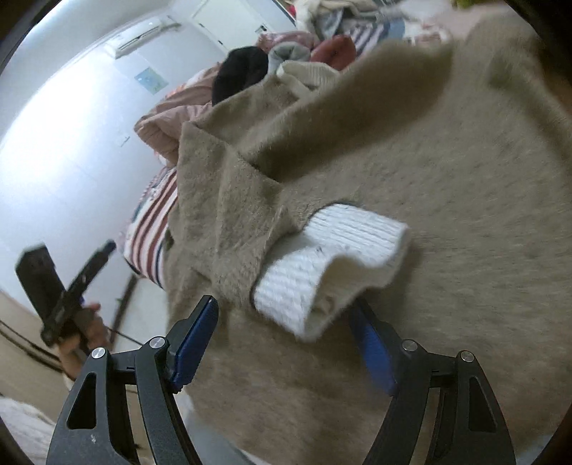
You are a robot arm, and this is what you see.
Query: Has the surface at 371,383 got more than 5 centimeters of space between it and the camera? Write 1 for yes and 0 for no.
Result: 1
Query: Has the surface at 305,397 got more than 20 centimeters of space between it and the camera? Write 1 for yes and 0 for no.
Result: 0
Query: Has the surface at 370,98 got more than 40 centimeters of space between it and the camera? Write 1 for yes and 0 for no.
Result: 0
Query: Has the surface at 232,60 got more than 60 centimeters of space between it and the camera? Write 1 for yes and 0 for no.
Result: 0
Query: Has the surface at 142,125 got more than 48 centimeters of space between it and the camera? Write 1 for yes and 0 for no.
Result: 1
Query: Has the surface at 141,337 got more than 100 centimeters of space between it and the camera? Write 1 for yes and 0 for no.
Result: 1
